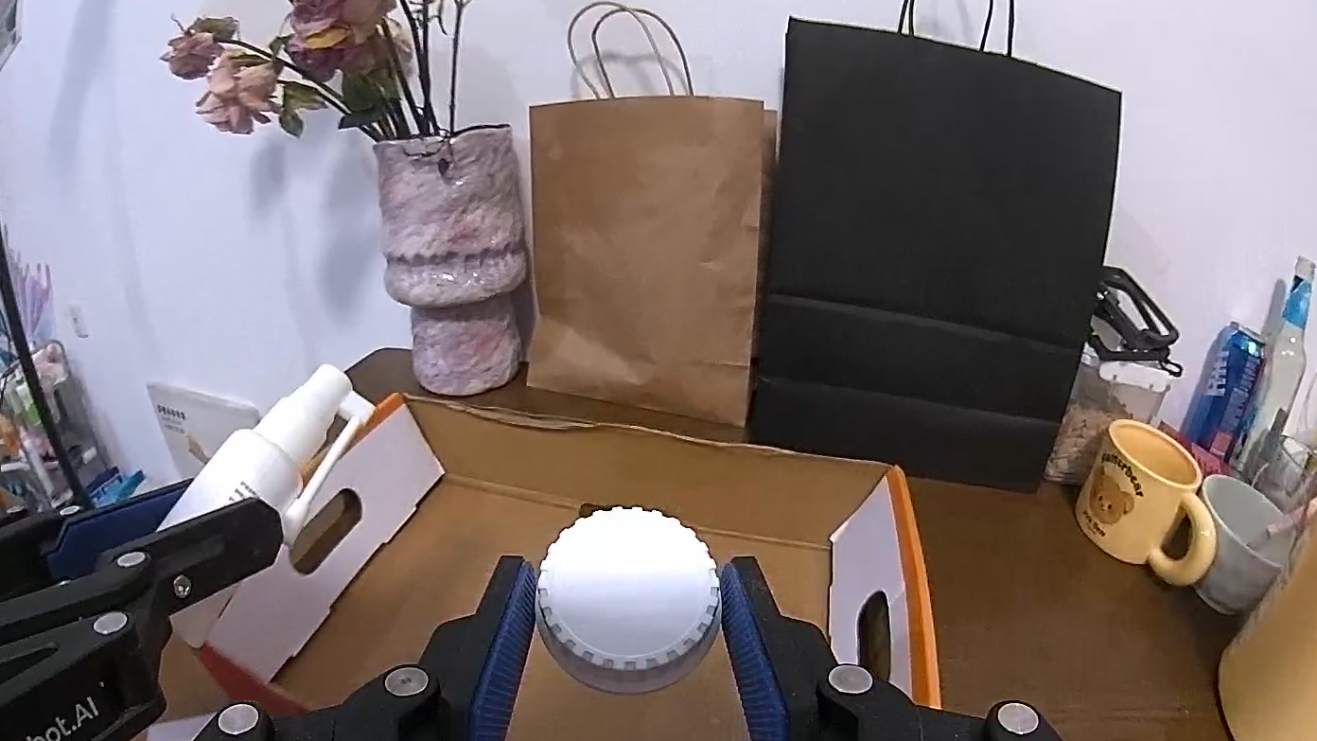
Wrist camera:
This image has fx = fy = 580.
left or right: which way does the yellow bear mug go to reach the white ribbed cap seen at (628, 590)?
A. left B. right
A
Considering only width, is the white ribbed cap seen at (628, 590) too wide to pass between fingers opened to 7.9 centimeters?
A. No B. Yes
A
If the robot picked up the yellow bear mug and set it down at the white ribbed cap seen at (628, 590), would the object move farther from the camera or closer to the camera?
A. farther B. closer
B
